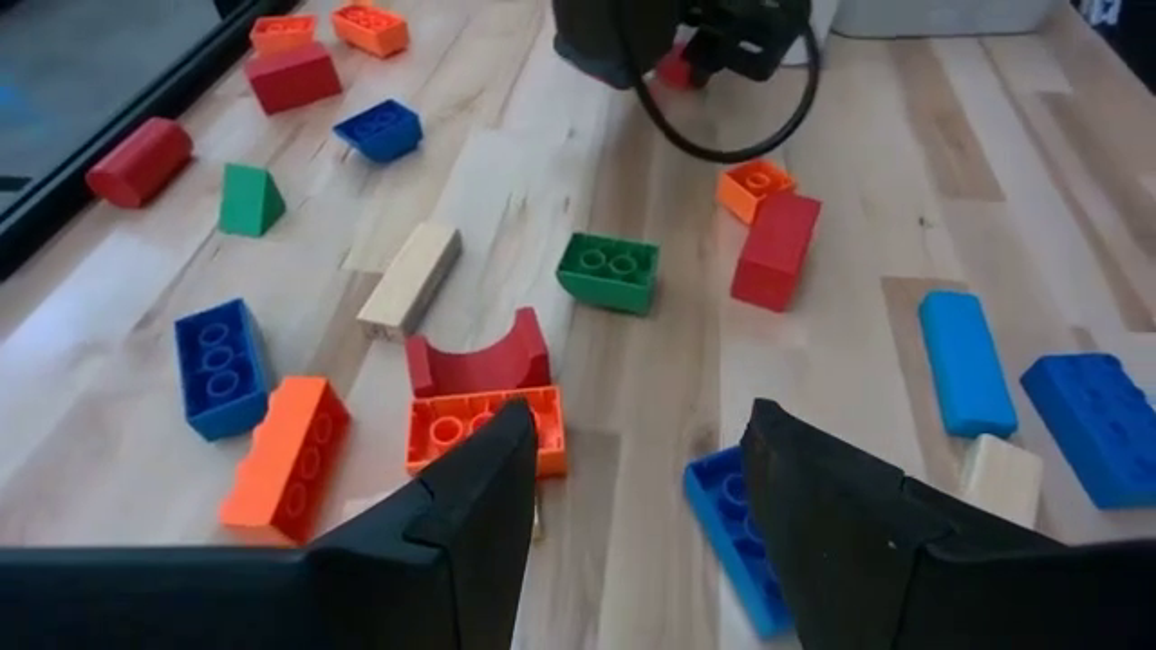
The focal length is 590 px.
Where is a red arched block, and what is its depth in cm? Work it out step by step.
Pixel: (508, 367)
Endpoints: (410, 377), (545, 343)
Size in the image = √((545 − 410)² + (377 − 343)²) = 139 px
True size ≈ 5.9 cm
Depth = focal length × true size ÷ size in the image = 590 × 5.9 ÷ 139 = 25.0 cm
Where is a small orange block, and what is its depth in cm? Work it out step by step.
Pixel: (755, 179)
Endpoints: (727, 206), (775, 166)
Size in the image = √((775 − 727)² + (206 − 166)²) = 62 px
True size ≈ 3.7 cm
Depth = focal length × true size ÷ size in the image = 590 × 3.7 ÷ 62 = 35.2 cm
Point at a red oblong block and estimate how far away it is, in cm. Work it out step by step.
Pixel: (138, 168)
Endpoints: (105, 197), (182, 129)
Size in the image = √((182 − 105)² + (197 − 129)²) = 103 px
True size ≈ 6.5 cm
Depth = focal length × true size ÷ size in the image = 590 × 6.5 ÷ 103 = 37.2 cm
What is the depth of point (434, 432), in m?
0.238
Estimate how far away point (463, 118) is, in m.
0.427
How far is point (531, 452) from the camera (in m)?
0.093
